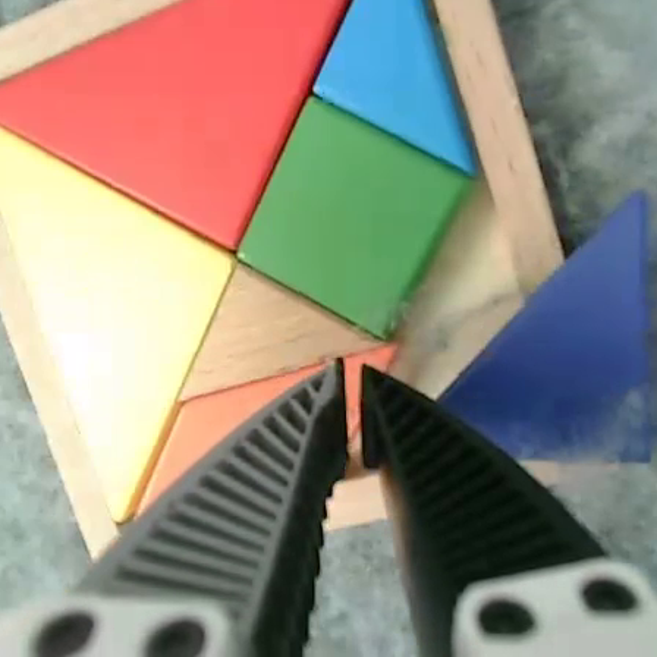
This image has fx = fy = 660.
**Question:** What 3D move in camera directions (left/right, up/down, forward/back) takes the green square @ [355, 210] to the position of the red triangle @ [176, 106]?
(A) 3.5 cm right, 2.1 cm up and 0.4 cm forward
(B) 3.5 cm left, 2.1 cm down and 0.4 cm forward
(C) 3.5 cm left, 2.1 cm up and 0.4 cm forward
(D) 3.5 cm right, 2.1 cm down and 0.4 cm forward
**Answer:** (C) 3.5 cm left, 2.1 cm up and 0.4 cm forward

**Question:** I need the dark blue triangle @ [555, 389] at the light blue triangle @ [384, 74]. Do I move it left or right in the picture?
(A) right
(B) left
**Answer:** (B) left

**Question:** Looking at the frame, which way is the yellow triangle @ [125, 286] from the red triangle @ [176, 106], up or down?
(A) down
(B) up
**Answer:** (A) down

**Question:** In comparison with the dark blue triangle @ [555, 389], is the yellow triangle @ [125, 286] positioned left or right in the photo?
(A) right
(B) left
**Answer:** (B) left

